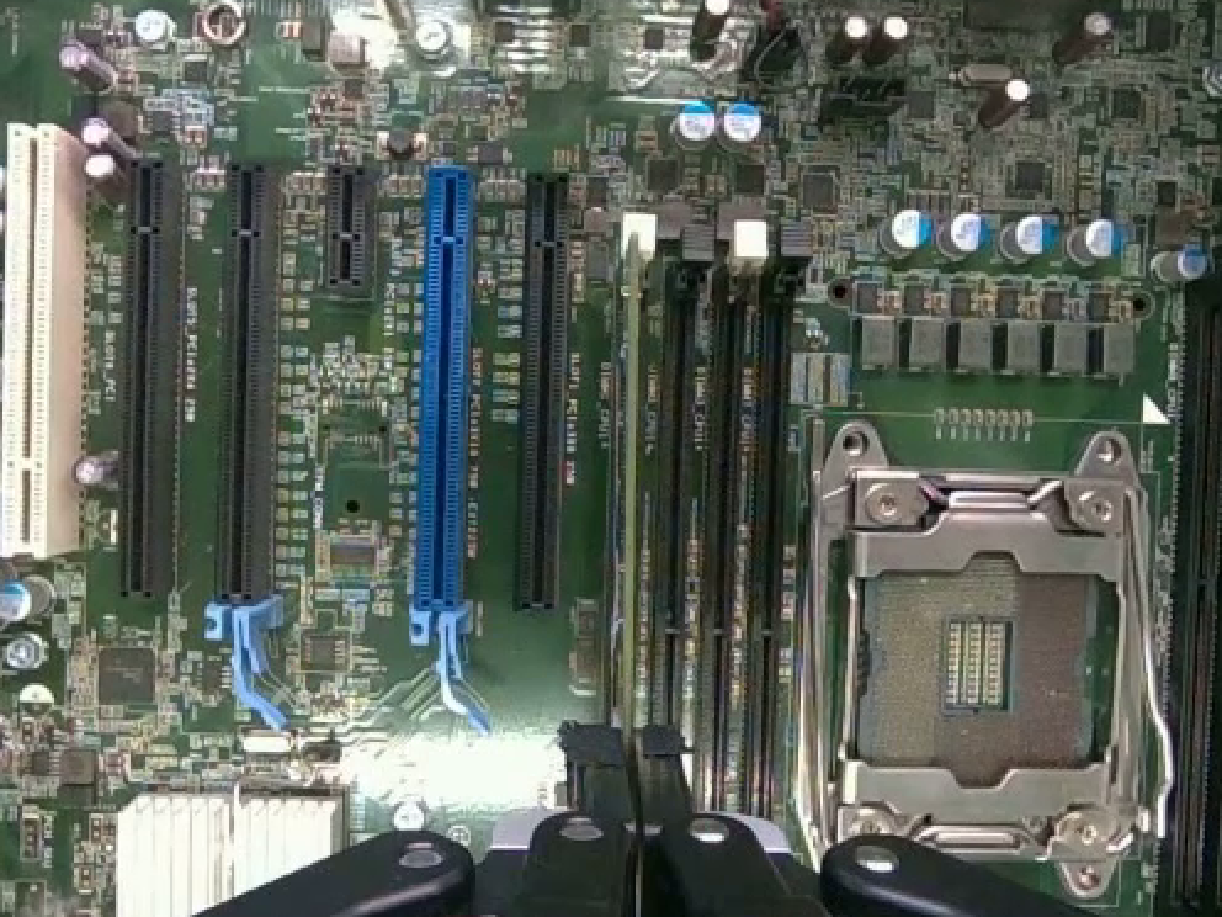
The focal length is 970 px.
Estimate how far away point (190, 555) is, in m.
0.206
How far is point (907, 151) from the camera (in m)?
0.208
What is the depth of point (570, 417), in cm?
20.7
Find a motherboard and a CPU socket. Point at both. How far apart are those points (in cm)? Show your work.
Motherboard: pixel (491, 368), depth: about 20.7 cm
CPU socket: pixel (976, 627), depth: about 20.8 cm
Offset in the image plane: about 11.8 cm
Depth offset = 20.8 - 20.7 = 0.1 cm
Distance = sqrt(offset in the image plane^2 + depth offset^2) = sqrt(11.8^2 + 0.1^2) = 11.8 cm
